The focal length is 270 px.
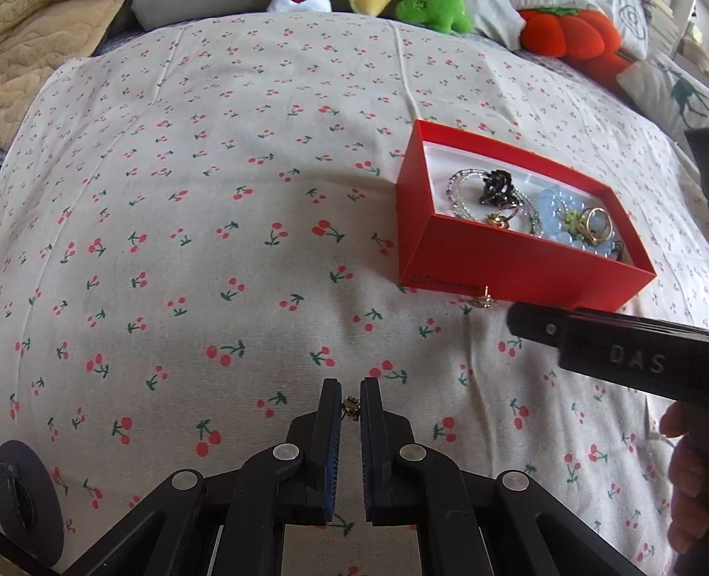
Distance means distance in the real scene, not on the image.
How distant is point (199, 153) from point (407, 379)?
0.749 feet

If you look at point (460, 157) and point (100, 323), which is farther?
point (460, 157)

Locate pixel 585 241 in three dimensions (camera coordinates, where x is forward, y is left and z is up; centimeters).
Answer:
(18.0, -15.9, 3.9)

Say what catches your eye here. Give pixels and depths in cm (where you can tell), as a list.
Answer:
- small gold earring (352,407)
- red box (509,262): 16.0 cm

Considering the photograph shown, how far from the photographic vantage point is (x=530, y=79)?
1.178 ft

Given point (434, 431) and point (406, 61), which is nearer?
point (434, 431)

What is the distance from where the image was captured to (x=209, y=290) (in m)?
0.164

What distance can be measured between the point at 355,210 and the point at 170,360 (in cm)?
14.3

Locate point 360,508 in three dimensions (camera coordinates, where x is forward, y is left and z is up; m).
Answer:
(0.121, -0.002, -0.092)

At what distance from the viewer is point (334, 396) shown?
0.105 metres

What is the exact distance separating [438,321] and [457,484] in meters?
0.116

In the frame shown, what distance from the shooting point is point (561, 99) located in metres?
0.364

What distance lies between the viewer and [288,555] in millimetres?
105

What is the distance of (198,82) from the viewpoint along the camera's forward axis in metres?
0.288

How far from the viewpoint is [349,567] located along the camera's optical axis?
104 mm

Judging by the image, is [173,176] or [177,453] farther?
[173,176]

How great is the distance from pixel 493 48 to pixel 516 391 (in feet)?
1.760

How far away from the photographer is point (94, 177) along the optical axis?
20.5 cm
